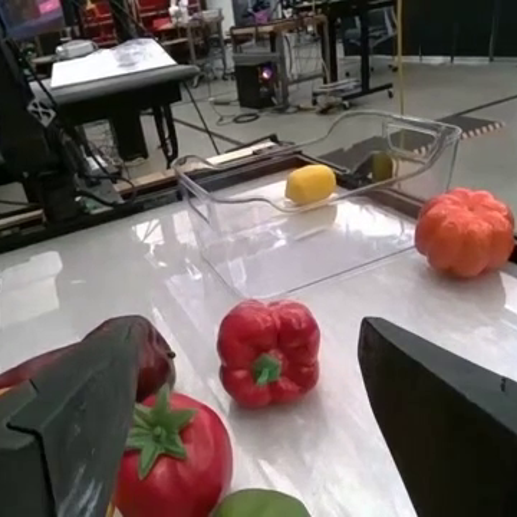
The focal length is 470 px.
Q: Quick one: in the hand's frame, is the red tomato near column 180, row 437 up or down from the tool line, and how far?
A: 4.3 inches down
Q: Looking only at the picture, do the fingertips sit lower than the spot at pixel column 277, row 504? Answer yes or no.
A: No
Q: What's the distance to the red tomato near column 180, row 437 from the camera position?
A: 9.3 inches
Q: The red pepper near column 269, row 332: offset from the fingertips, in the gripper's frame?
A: 1.2 inches right, 3.6 inches down, 6.7 inches forward
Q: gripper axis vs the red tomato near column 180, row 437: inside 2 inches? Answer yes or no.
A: No
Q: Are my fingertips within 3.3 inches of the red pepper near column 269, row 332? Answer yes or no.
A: No
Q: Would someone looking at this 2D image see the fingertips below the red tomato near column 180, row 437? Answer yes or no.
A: No
